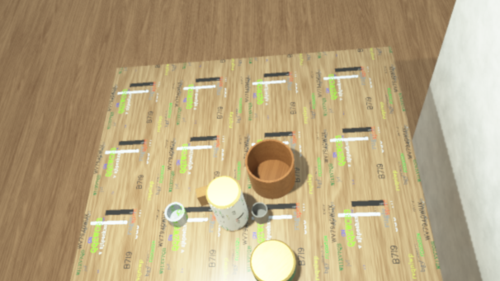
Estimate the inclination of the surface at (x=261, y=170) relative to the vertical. About 89 degrees
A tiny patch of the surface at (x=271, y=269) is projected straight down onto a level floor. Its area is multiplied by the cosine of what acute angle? About 0 degrees
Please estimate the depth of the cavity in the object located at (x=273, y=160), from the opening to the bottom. About 0.080 m
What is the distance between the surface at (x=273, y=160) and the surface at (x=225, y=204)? About 0.209 m
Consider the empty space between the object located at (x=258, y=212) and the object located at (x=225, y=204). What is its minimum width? About 0.010 m
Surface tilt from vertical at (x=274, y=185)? About 0 degrees
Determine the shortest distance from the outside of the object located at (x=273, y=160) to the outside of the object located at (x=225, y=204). About 0.035 m
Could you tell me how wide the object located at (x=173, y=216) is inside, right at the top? About 0.033 m
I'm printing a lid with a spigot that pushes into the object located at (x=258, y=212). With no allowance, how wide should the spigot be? About 0.028 m
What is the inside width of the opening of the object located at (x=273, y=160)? About 0.090 m
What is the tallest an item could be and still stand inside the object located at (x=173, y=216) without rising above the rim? About 0.030 m
